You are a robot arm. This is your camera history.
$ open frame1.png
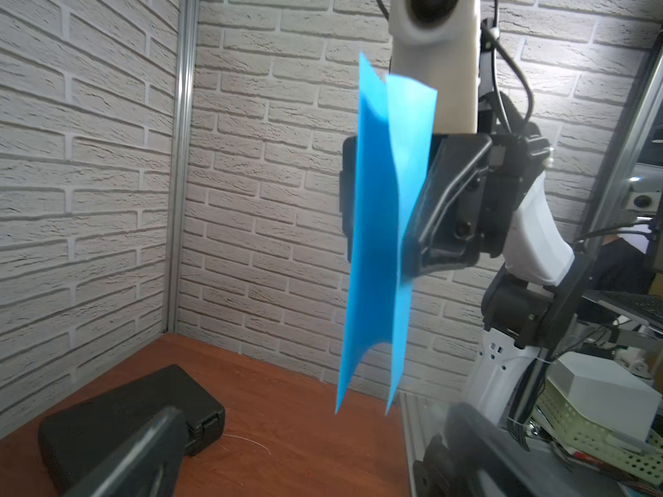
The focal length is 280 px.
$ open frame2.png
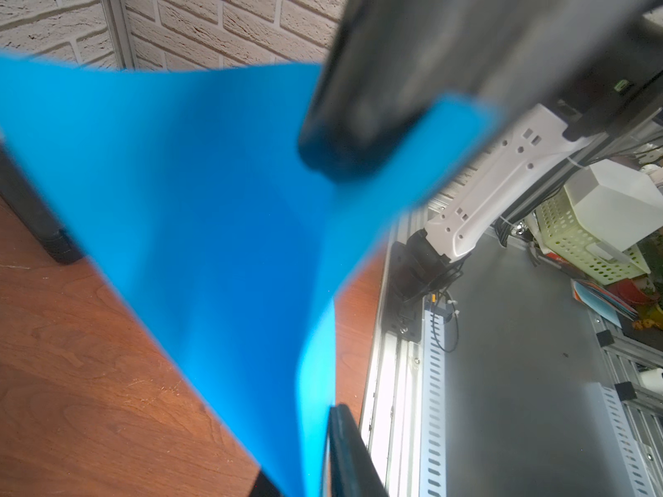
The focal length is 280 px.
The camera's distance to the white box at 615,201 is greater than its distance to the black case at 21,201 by 28.9 cm.
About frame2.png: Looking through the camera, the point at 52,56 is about 51.3 cm away.
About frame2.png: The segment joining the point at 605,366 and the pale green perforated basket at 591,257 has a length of 22.8 cm.
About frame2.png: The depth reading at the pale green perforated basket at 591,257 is 68.8 cm.
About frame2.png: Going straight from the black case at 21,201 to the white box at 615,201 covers 105.2 cm.
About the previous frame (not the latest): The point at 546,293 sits 40.0 cm from the camera.
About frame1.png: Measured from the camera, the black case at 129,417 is 45.7 cm away.
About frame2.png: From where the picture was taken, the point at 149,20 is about 61.5 cm away.
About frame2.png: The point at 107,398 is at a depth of 30.9 cm.
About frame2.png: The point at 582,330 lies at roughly 65.2 cm from the camera.
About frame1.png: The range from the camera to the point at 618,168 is 62.0 cm.
